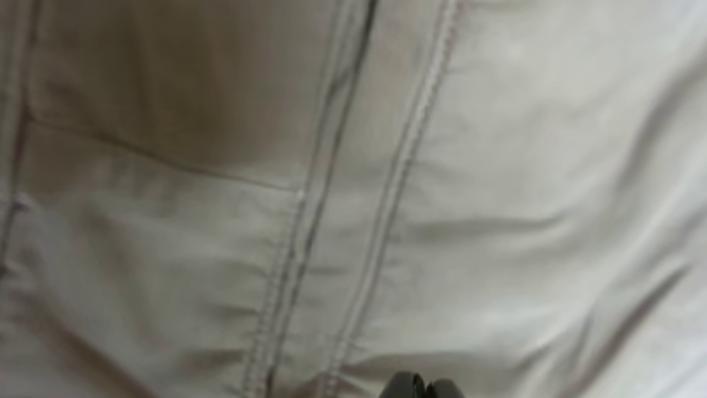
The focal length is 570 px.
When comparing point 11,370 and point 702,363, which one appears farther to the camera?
point 702,363

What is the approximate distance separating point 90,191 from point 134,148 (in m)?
0.014

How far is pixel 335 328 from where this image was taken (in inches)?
6.01

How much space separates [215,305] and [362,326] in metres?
0.037

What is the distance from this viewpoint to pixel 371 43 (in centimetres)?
13.1

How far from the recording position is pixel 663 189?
151mm

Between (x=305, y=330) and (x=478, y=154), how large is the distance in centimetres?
6.4

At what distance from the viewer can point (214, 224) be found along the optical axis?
0.142 metres

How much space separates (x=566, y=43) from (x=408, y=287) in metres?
0.075

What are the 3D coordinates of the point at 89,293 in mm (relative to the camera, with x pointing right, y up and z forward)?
(-62, -22, 144)

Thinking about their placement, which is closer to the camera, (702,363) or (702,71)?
(702,71)

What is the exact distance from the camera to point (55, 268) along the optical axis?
0.466ft

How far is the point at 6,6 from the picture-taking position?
0.123 meters

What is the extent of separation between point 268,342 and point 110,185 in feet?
0.177

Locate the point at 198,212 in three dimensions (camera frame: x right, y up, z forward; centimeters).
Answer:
(-3.6, -0.3, 14.1)

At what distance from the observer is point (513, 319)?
0.518 feet

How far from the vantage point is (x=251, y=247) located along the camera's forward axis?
14.4 cm

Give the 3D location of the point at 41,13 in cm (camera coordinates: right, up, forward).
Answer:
(-6.2, 3.8, 12.4)

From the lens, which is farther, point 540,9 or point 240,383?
point 240,383

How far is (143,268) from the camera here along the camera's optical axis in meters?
0.144
